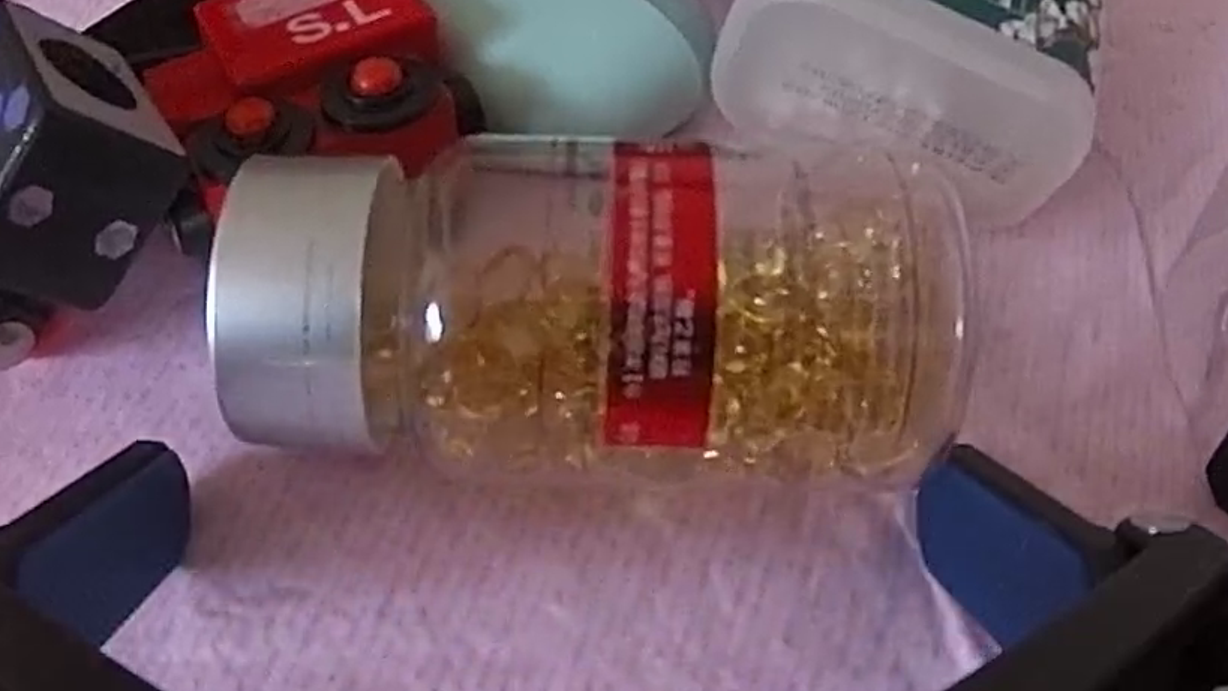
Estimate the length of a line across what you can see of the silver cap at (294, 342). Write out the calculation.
Real size ≈ 3.7 cm
Edges: (285, 446), (311, 156)
Size in pixels = √((311 − 285)² + (446 − 156)²) = 291 px
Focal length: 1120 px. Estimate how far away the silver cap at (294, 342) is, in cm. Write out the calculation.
Depth = focal length × real size / size in pixels = 1120 × 3.7 / 291 = 14.2 cm
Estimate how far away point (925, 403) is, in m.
0.13
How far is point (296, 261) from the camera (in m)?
0.13
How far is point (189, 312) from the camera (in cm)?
17.3
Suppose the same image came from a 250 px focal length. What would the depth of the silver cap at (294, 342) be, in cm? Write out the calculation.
Depth = focal length × real size / size in pixels = 250 × 3.7 / 291 = 3.2 cm
